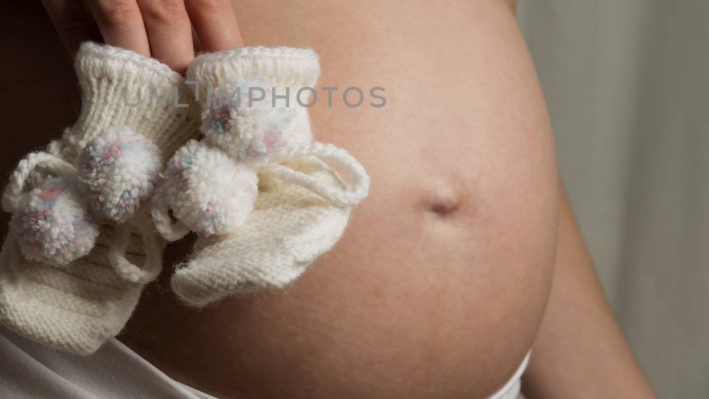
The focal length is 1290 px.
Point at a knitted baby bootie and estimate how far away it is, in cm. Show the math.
Pixel: (91, 204)
Endpoints: (42, 343), (143, 59)
Apparent size = sqrt((143 - 42)^2 + (343 - 59)^2) = 301 px
True size ≈ 12.4 cm
Distance = focal length * true size / apparent size = 1290 * 12.4 / 301 = 53.1 cm
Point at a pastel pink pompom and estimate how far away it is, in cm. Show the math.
Pixel: (208, 189)
Endpoints: (167, 166), (250, 212)
Apparent size = sqrt((250 - 167)^2 + (212 - 166)^2) = 95 px
True size ≈ 3.7 cm
Distance = focal length * true size / apparent size = 1290 * 3.7 / 95 = 50.2 cm
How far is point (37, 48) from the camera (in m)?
0.605
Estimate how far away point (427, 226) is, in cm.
61.6
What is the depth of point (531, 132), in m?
0.682
